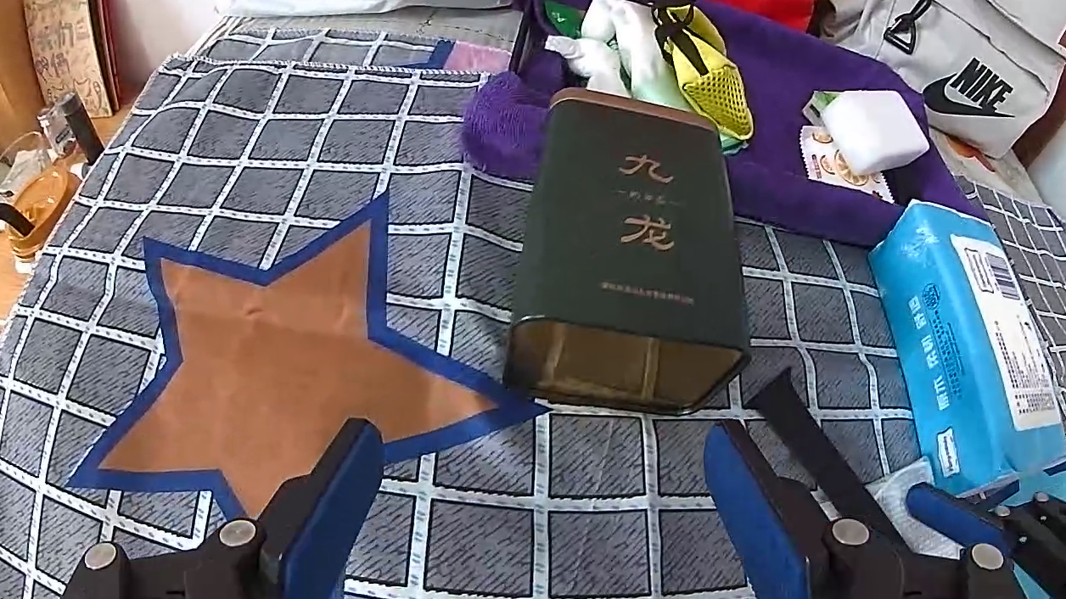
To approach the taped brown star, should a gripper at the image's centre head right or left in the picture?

left

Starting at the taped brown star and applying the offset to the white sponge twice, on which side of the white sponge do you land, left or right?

right

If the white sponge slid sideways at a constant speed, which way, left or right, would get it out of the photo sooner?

right

